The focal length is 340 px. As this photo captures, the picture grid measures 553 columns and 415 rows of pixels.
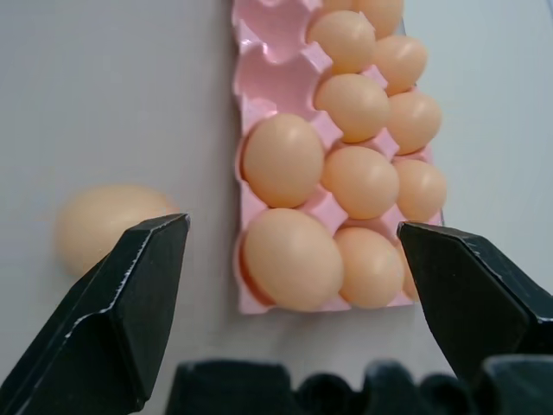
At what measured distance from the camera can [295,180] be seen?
0.153 meters

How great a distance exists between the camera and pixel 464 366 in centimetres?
7.1

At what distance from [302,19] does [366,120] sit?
0.252 feet

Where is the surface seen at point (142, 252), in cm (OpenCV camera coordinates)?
(-2.6, 0.9, 6.9)

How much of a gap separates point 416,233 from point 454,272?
20mm

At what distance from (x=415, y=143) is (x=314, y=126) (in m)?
0.079

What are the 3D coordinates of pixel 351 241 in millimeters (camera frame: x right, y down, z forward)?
(39, 17, 167)

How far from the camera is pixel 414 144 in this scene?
0.215 meters

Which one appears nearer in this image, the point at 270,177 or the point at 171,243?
the point at 171,243

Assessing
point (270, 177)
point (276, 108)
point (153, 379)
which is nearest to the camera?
point (153, 379)

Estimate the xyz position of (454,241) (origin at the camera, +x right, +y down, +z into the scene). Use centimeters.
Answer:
(4.0, 0.8, 7.5)

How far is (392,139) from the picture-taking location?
0.675 ft

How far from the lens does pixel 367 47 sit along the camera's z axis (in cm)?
20.3

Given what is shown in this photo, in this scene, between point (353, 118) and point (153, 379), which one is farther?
point (353, 118)

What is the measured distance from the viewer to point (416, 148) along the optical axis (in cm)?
21.7

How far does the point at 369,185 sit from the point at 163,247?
118 mm

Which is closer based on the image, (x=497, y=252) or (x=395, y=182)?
(x=497, y=252)

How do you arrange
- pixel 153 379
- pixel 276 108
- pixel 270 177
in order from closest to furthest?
1. pixel 153 379
2. pixel 270 177
3. pixel 276 108

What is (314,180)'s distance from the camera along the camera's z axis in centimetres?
16.0

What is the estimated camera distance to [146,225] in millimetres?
84

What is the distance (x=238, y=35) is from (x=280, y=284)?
133mm

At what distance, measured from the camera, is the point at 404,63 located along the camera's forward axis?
0.224 m

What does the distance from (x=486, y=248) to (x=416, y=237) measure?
0.93 inches
